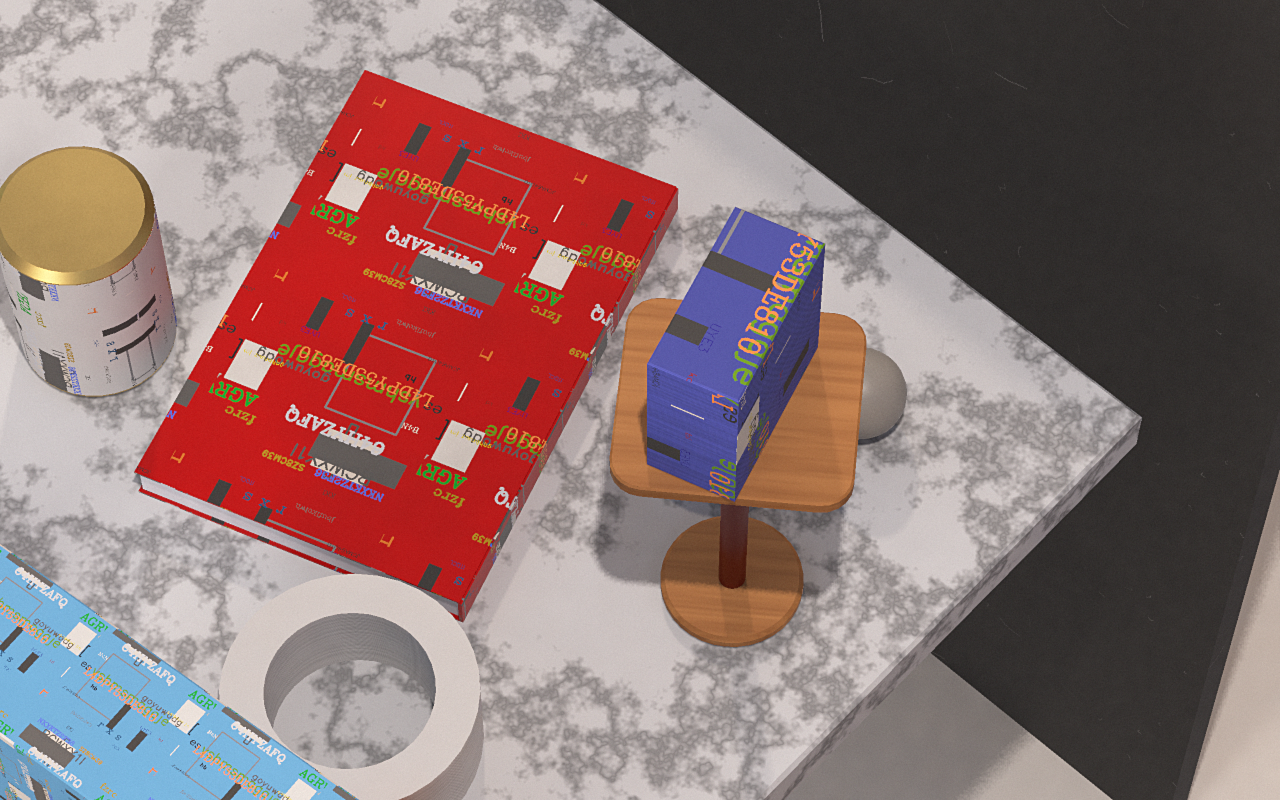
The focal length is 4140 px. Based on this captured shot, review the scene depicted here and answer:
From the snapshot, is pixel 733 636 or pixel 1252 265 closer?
pixel 733 636

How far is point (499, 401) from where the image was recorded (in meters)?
1.924

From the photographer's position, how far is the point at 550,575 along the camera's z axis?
190.1 cm

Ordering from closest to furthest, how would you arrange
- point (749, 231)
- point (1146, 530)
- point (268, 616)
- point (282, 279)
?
point (749, 231), point (268, 616), point (282, 279), point (1146, 530)

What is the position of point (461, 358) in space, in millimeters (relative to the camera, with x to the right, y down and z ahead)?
(-84, -19, 1935)

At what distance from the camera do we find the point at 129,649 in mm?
1568

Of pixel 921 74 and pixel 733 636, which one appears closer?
pixel 733 636

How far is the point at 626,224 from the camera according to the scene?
77.62 inches

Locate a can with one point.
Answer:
[86, 270]

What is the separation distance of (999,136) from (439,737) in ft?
1.647

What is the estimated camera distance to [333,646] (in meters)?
1.864

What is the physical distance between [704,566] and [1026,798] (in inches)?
29.70

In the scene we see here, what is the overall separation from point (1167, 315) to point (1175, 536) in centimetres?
20.4

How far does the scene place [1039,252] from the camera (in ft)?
7.137

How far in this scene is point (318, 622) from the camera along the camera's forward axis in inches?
72.42

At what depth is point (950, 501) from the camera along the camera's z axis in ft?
6.299

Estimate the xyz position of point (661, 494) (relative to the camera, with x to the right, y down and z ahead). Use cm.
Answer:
(0.9, 4.0, 173.0)

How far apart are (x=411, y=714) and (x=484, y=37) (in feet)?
1.214
